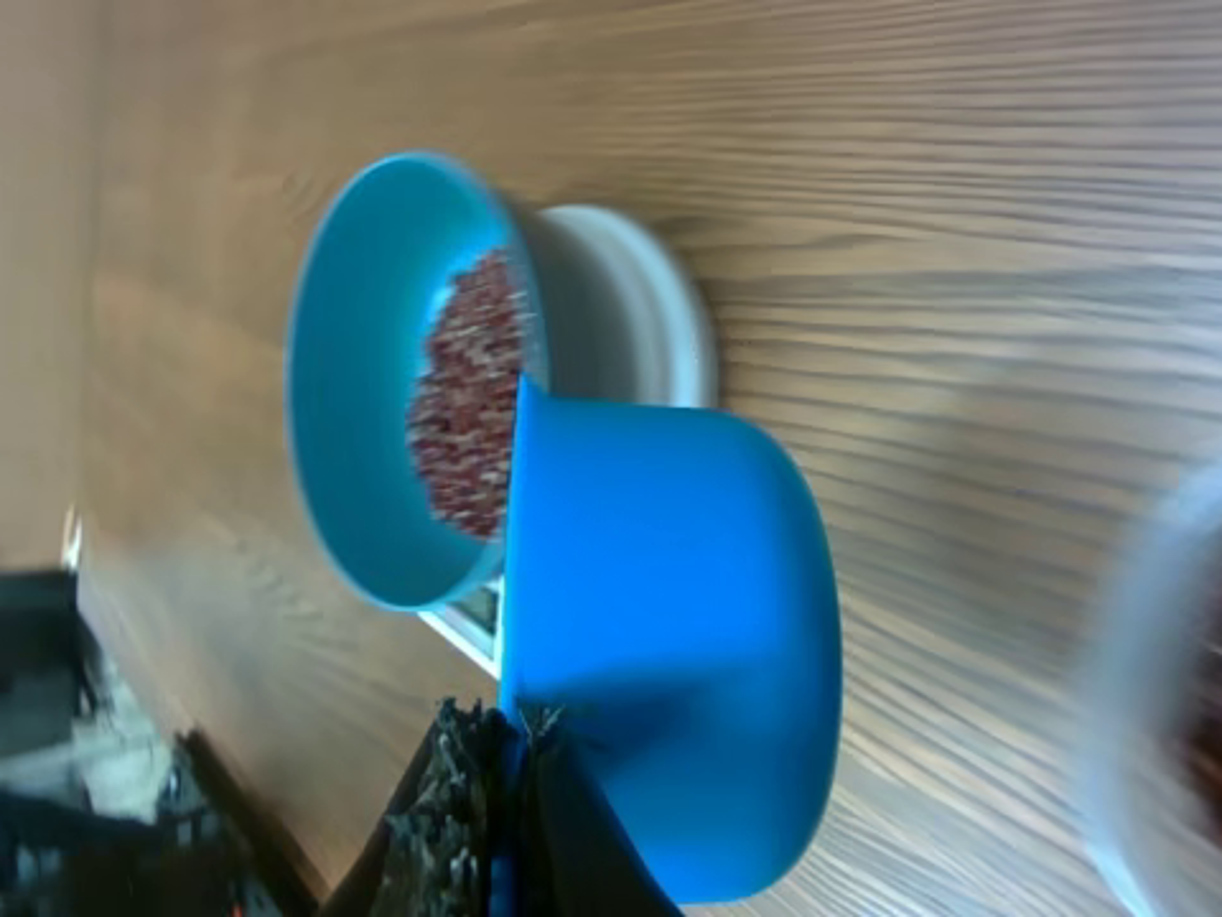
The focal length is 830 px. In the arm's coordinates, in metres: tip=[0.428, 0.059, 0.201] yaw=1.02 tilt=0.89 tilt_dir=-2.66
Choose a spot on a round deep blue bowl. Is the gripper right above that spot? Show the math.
Round deep blue bowl: pixel (416, 217)
Where the gripper would land: (622, 721)
Offset right in the image ~ -0.212 m
Offset up in the image ~ 0.128 m
Image right, in the arm's axes = (cos(yaw), sin(yaw)) = (cos(1.02), sin(1.02)) = (0.523, 0.852)
Image up, in the arm's axes = (-sin(yaw), cos(yaw)) = (-0.852, 0.523)
Move = offset right * image right + offset up * image up = -0.212 * (0.523, 0.852) + 0.128 * (-0.852, 0.523) = (-0.220, -0.114) m
New position = tip + move = (0.428, 0.059) + (-0.220, -0.114) = (0.208, -0.055) m
Length of the move = sqrt((-0.220)**2 + (-0.114)**2) = 0.248 m
Lined up (within 0.02 m)? 0.248 >= 0.02, so no
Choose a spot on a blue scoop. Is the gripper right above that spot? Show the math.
Blue scoop: pixel (670, 594)
Where the gripper would land: (622, 721)
Offset right in the image ~ 0.002 m
Offset up in the image ~ 0.016 m
Image right, in the arm's axes = (cos(yaw), sin(yaw)) = (cos(1.02), sin(1.02)) = (0.523, 0.852)
Image up, in the arm's axes = (-sin(yaw), cos(yaw)) = (-0.852, 0.523)
Move = offset right * image right + offset up * image up = 0.002 * (0.523, 0.852) + 0.016 * (-0.852, 0.523) = (-0.013, 0.010) m
New position = tip + move = (0.428, 0.059) + (-0.013, 0.010) = (0.415, 0.069) m
Length of the move = sqrt((-0.013)**2 + 0.010**2) = 0.016 m
Lined up (within 0.02 m)? 0.016 < 0.02, so yes
